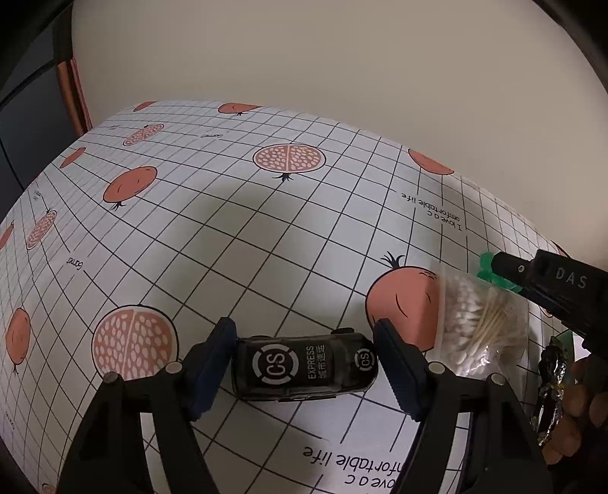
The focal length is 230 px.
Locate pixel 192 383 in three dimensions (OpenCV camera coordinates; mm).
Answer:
(-36, 40, 63)

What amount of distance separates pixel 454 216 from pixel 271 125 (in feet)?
0.792

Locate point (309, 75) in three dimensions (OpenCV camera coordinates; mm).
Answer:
(11, -275, 265)

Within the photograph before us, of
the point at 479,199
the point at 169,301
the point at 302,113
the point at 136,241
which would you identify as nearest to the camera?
the point at 169,301

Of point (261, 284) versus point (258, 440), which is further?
point (261, 284)

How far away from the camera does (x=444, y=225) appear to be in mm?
184

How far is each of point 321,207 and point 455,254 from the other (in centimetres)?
12.1

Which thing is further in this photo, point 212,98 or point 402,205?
point 212,98

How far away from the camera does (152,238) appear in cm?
15.5

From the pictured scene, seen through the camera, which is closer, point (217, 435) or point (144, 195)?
point (217, 435)

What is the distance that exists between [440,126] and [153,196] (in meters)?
0.357

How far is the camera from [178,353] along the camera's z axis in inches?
4.40

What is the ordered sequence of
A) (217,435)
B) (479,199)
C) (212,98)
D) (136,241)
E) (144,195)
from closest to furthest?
(217,435)
(136,241)
(144,195)
(479,199)
(212,98)

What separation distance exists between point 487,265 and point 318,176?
17.0 centimetres

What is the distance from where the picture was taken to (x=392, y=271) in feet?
0.500

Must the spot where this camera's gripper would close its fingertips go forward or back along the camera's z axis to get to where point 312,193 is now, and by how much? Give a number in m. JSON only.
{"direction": "forward", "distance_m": 0.060}

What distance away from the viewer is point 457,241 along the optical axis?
0.573 feet

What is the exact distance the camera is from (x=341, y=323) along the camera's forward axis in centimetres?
13.0

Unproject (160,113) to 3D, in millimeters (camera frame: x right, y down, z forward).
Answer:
(-265, -276, 312)

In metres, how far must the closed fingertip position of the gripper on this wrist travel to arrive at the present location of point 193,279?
0.074

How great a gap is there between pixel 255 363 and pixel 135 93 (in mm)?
719

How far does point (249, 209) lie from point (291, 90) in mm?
252

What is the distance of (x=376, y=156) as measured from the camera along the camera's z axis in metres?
0.236

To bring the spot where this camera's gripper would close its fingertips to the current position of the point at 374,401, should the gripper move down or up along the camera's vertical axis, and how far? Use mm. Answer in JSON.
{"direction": "down", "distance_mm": 41}

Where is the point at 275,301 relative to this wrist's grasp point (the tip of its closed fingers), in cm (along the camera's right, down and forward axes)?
(-1.6, -1.1, 0.5)

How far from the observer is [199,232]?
0.160 m

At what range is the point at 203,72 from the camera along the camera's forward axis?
309 millimetres
